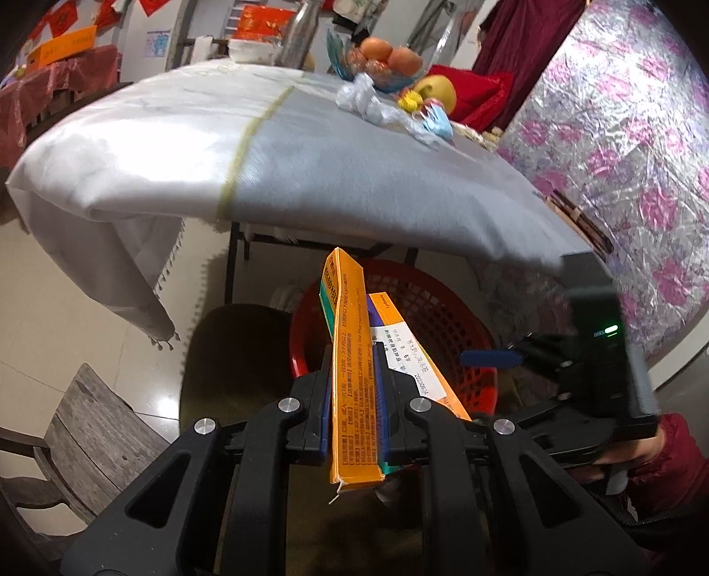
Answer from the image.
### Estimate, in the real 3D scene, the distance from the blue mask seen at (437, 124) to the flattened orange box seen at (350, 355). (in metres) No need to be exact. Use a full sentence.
The straight-line distance between the blue mask seen at (437, 124) and the flattened orange box seen at (350, 355) is 0.41 metres.

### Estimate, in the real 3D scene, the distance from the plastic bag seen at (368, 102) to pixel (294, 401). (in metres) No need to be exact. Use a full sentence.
The straight-line distance between the plastic bag seen at (368, 102) and pixel (294, 401) is 0.30 metres.

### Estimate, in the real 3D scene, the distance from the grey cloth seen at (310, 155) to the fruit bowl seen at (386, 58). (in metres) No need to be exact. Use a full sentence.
The straight-line distance between the grey cloth seen at (310, 155) and the fruit bowl seen at (386, 58) is 0.60 metres.

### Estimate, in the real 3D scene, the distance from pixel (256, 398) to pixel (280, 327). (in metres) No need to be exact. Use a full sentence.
The straight-line distance between pixel (256, 398) and pixel (280, 327) is 0.08 metres.

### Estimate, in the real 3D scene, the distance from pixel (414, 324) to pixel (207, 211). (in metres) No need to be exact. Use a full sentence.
The straight-line distance between pixel (414, 324) and pixel (207, 211) is 0.27 metres.

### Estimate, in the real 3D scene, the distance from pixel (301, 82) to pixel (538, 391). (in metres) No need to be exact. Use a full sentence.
The straight-line distance between pixel (301, 82) and pixel (538, 391) is 0.87 metres.

